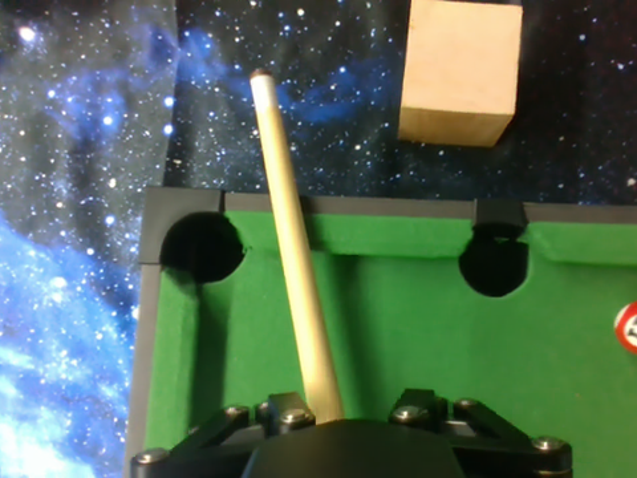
- If I drew a straight line from the point at (597, 398) to the point at (329, 404), how long would it be in inches?
= 5.1
- Estimate, in the real 3D scene, the distance from the point at (406, 237) to the point at (605, 308). Measure in inches.
= 4.1
- What depth does the camera see the point at (605, 308) at in inches?
= 11.1
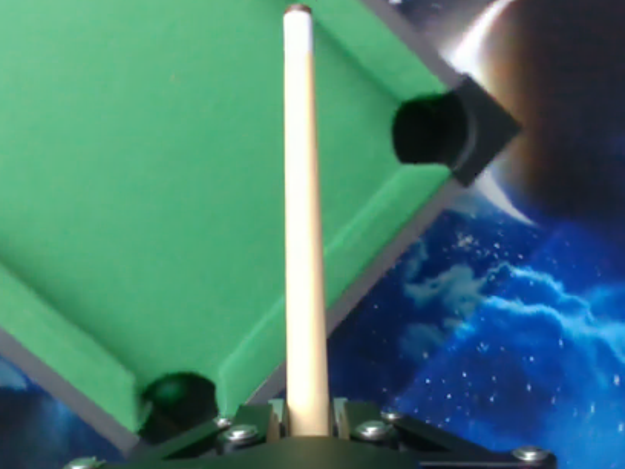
- If I drew a straight line from the point at (77, 449) to the point at (60, 299), how long would it be in inches?
= 4.0
- Estimate, in the real 3D scene, the distance from the point at (422, 305) to the point at (158, 350). Measure in inches.
= 5.9
- What depth does the camera see the point at (422, 305) at in inches?
= 15.3
